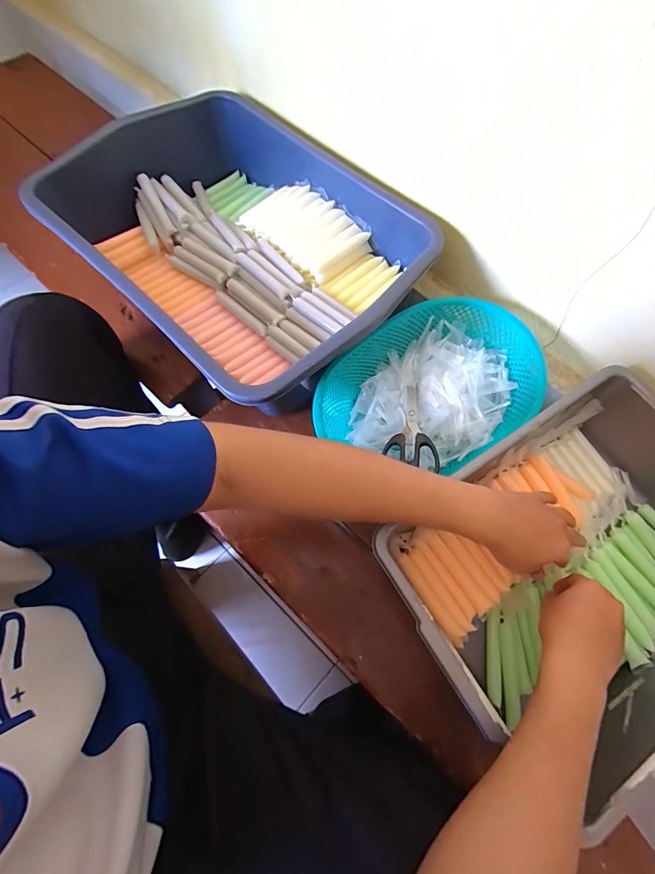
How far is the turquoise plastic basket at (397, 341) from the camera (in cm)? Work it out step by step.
Edges: (314, 392), (546, 390)
True size ≈ 31.4 cm
Size in pixels = √((546 − 314)² + (392 − 390)²) = 232 px
Focal length ≈ 390 px
Depth = focal length × true size / size in pixels = 390 × 31.4 / 232 = 52.8 cm
